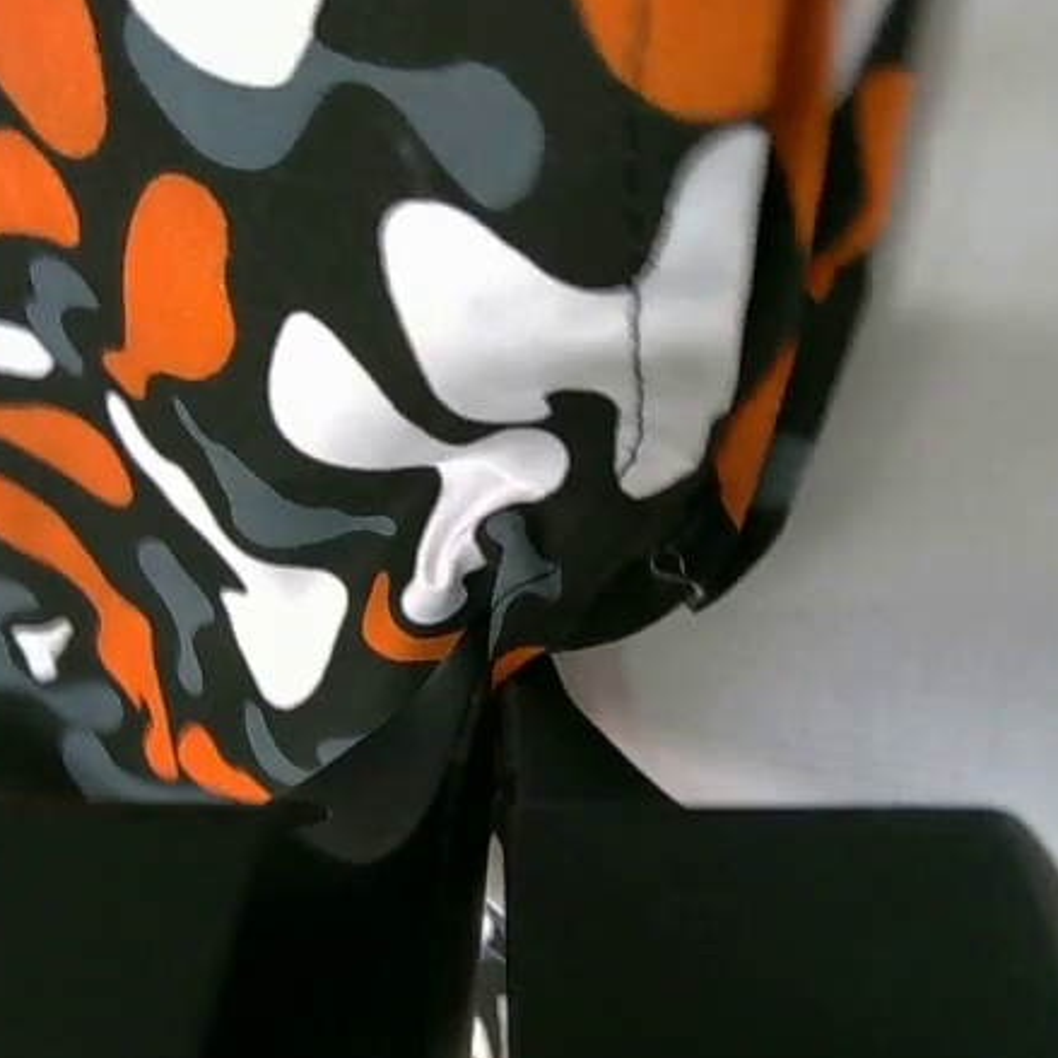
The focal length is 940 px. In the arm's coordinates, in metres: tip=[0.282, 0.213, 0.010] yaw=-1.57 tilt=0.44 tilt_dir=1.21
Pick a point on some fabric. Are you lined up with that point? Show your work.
Fabric: at (280, 316)
Spot straight below the gripper: (508, 637)
Gap right in the picture ≈ -0.028 m
Gap up in the picture ≈ 0.054 m
Picture right, in the arm's axes = (cos(yaw), sin(yaw)) = (cos(-1.57), sin(-1.57)) = (0.001, -1.000)
Picture up, in the arm's axes = (-sin(yaw), cos(yaw)) = (1.000, 0.001)
Move = gap right × picture right + gap up × picture up = -0.028 × (0.001, -1.000) + 0.054 × (1.000, 0.001) = (0.054, 0.028) m
Target = tip + move = (0.282, 0.213) + (0.054, 0.028) = (0.336, 0.241) m
Distance to move = √(0.054² + 0.028²) = 0.061 m
Lined up (within 0.02 m)? 0.061 ≥ 0.02, so no
